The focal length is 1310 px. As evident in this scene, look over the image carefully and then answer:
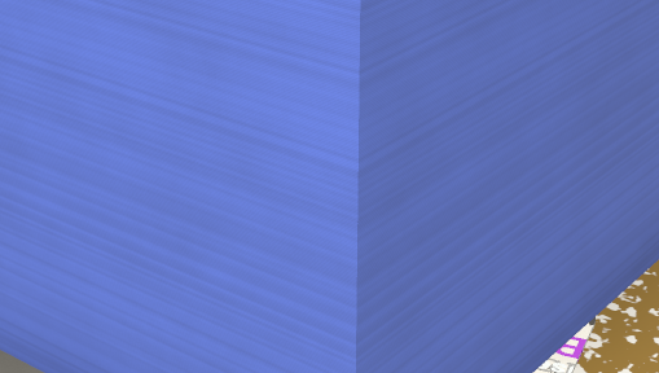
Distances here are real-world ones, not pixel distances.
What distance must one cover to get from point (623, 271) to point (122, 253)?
0.811ft

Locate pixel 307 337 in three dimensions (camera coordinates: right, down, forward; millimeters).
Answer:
(-8, 52, 447)

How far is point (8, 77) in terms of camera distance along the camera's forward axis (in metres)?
0.500

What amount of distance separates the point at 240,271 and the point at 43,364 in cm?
14.4

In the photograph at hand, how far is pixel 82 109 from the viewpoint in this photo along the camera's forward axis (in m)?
0.479

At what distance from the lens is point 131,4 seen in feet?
1.451

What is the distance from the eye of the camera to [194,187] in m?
0.455

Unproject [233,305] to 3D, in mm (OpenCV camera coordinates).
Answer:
(-34, 42, 465)

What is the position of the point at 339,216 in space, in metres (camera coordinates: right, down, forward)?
(0.003, 0.010, 0.417)

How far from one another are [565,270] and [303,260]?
6.49 inches

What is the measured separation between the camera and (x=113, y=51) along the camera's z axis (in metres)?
0.456

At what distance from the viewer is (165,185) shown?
46.5 centimetres

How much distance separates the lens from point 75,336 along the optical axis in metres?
0.534

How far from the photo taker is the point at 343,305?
1.412 ft

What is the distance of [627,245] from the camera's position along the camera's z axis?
609 mm
